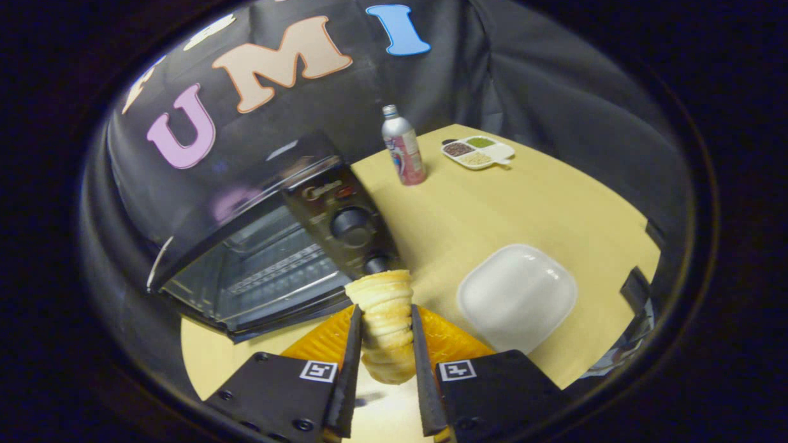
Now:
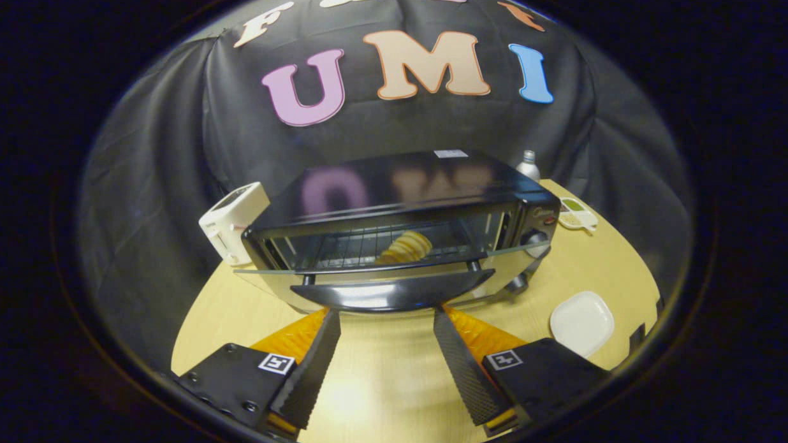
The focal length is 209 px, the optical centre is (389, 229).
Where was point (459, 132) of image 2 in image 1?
[333, 112]
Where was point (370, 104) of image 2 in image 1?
[237, 122]
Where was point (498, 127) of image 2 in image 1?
[372, 93]
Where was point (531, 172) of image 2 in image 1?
[398, 128]
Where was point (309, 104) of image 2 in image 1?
[189, 143]
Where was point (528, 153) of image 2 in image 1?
[388, 109]
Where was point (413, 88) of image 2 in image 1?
[270, 91]
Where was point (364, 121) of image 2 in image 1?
[239, 139]
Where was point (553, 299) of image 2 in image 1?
[464, 267]
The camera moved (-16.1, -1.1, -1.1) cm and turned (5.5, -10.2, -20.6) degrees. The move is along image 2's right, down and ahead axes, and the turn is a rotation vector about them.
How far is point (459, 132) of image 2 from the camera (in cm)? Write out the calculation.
Same point in image 1: (333, 112)
Lens distortion: too large to triangulate
Depth ≈ 56.9 cm
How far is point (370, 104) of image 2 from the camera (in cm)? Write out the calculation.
Same point in image 1: (237, 122)
Lens distortion: too large to triangulate
Depth ≈ 51.9 cm
